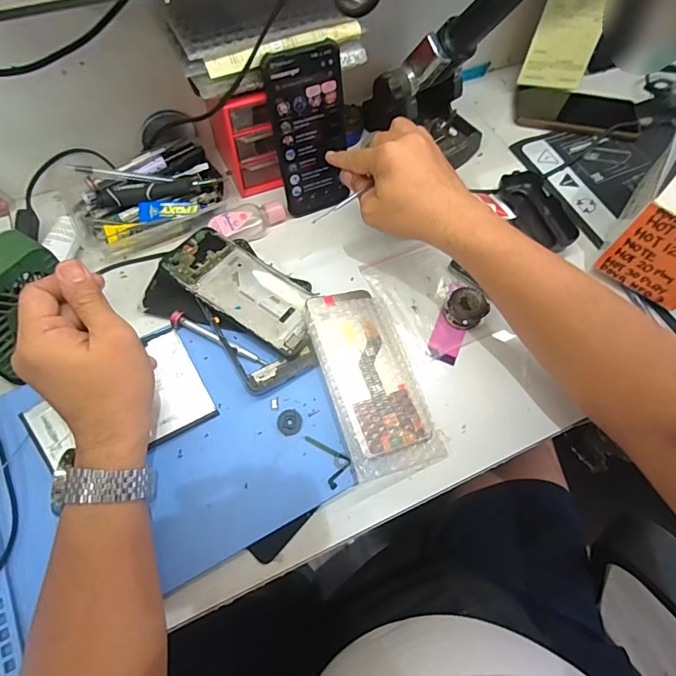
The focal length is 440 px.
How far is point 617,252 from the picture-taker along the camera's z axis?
1.486 ft

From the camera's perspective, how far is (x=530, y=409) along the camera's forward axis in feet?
1.378

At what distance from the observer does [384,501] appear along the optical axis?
380 millimetres

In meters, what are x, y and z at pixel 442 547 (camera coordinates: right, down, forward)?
(0.143, 0.285, 0.600)

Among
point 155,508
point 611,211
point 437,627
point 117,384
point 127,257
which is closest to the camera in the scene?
point 117,384

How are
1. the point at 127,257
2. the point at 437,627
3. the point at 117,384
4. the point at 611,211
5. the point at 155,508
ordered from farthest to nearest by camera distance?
the point at 611,211 > the point at 127,257 > the point at 437,627 > the point at 155,508 > the point at 117,384

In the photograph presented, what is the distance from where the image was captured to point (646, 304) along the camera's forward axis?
468mm

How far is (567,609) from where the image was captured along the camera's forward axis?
507 mm

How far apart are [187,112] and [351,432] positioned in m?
0.421

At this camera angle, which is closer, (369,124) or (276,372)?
(276,372)

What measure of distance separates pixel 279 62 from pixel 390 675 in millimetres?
526

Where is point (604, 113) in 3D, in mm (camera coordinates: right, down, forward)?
(394, -333, 652)

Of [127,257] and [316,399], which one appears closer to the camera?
[316,399]

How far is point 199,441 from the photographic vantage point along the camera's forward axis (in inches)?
15.25

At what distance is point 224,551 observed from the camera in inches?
13.82

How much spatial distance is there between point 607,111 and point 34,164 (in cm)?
75.9

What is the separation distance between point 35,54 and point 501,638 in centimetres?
64.3

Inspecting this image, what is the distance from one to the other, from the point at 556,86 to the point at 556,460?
0.533 metres

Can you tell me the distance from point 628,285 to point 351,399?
1.066ft

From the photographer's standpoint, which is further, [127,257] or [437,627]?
[127,257]

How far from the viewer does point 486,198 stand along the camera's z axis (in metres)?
0.526

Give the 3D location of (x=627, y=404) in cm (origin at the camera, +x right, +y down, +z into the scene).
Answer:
(22.3, 5.1, 33.9)

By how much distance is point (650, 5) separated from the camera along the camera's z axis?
0.646 m
